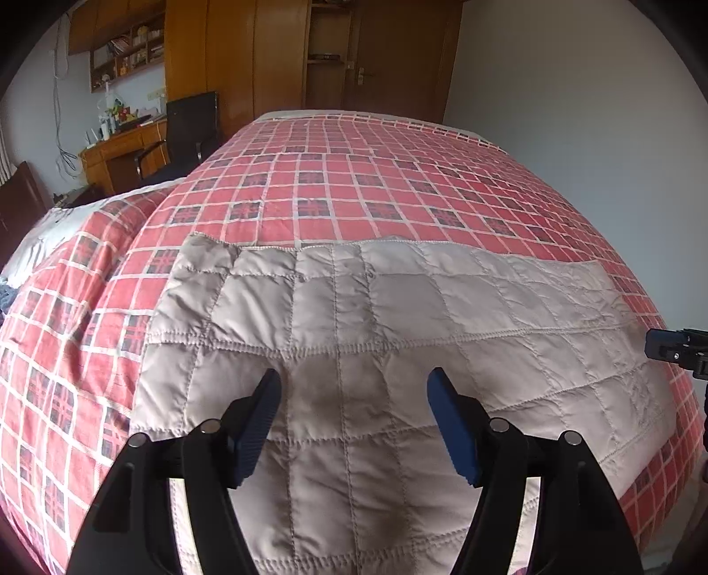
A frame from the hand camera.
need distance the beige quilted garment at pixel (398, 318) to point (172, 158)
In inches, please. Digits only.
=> 88.5
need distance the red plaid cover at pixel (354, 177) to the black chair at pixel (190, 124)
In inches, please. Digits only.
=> 74.3
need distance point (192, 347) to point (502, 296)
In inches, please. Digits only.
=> 8.5
